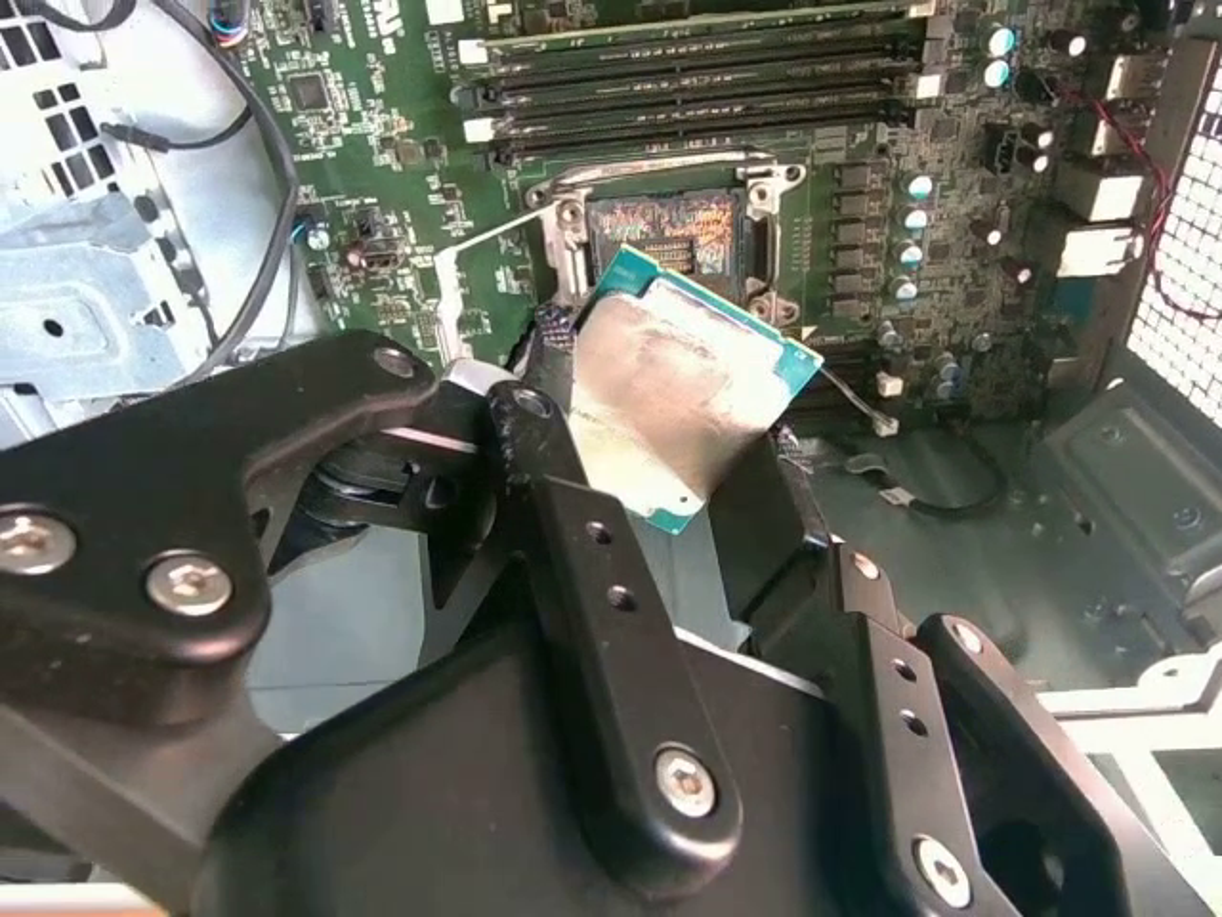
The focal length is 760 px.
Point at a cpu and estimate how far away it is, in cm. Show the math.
Position in the image: (676, 392)
Opposite edges: (573, 343), (744, 444)
Apparent size = sqrt((744 - 573)**2 + (444 - 343)**2) = 199 px
Real size ~ 3.8 cm
Distance = focal length * real size / apparent size = 760 * 3.8 / 199 = 14.5 cm
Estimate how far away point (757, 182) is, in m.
0.27
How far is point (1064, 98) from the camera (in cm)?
25.5
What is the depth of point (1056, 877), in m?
0.09
